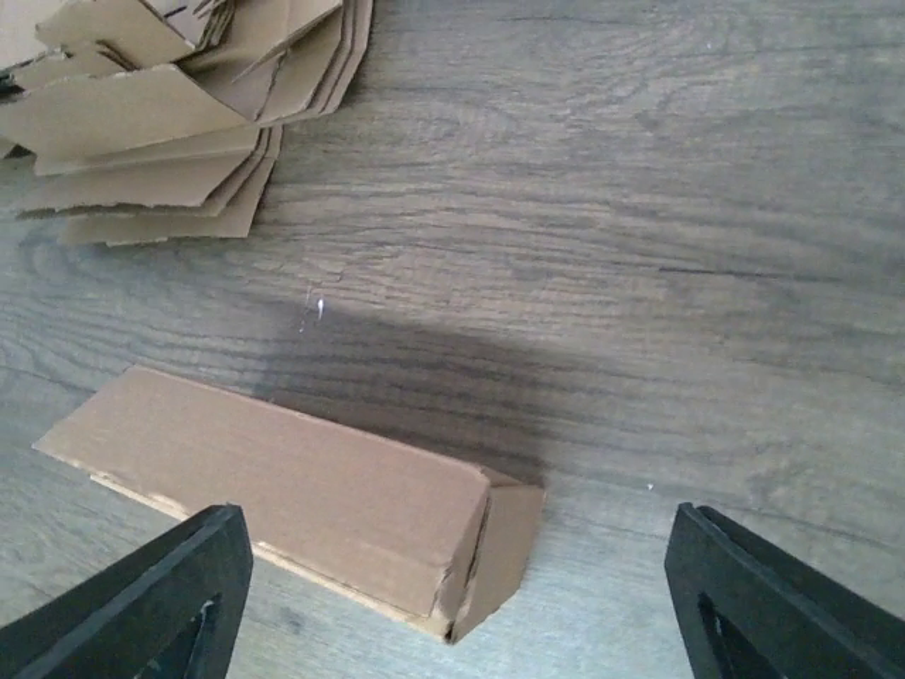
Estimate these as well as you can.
Give the lateral move that would center the gripper on the cardboard box located at (419, 534). Use millimetres. No need to be exact. -> Probably 12 millimeters to the left.
How far is it, along the gripper's heading, from the fingertips to the cardboard box located at (419, 534)? Use millimetres. No need to be exact. -> Something like 58 millimeters.
